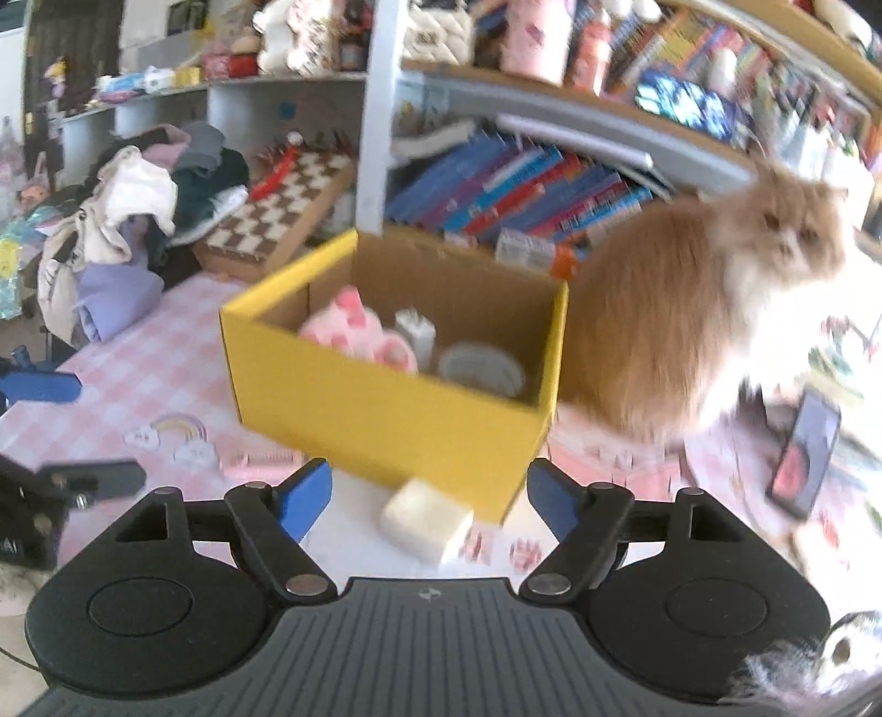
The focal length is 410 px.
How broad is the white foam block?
6.0 cm

